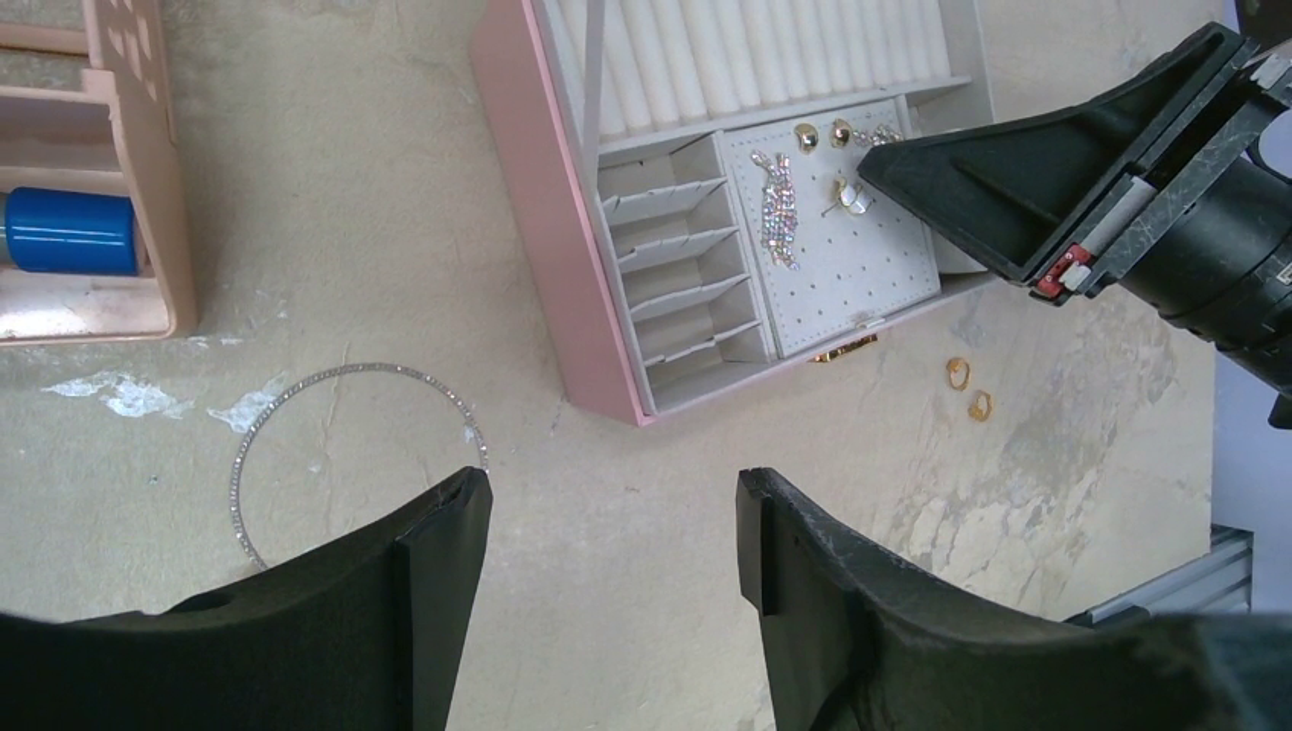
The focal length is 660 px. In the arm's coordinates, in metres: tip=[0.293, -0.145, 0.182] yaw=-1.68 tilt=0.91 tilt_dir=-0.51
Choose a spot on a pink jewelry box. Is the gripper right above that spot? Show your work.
Pink jewelry box: at (657, 351)
Going straight down, the gripper lands at: (469, 421)
Error right in the image ≈ 0.061 m
Error up in the image ≈ 0.032 m
Image right, in the arm's axes = (cos(yaw), sin(yaw)) = (cos(-1.68), sin(-1.68)) = (-0.109, -0.994)
Image up, in the arm's axes = (-sin(yaw), cos(yaw)) = (0.994, -0.109)
Move = error right × image right + error up × image up = 0.061 × (-0.109, -0.994) + 0.032 × (0.994, -0.109) = (0.025, -0.064) m
Target = tip + move = (0.293, -0.145) + (0.025, -0.064) = (0.318, -0.209) m
Length of the move = √(0.025² + (-0.064)²) = 0.069 m
Lined up (within 0.02 m)? 0.069 ≥ 0.02, so no
